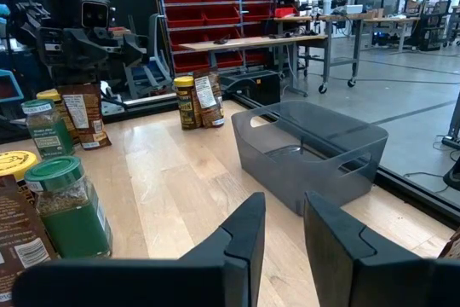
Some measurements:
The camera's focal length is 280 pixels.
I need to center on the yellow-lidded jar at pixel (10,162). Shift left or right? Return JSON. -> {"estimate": "left"}
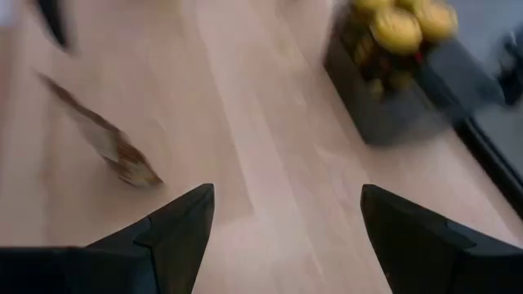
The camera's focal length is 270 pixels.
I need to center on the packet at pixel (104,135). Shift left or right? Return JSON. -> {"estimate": "left"}
